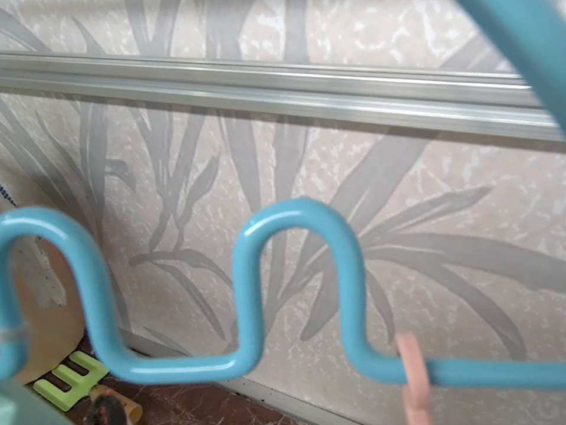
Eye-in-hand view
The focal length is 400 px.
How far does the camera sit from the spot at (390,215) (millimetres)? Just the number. 344
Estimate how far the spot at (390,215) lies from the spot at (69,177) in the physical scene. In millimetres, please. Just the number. 442
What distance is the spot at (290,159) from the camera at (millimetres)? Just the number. 373
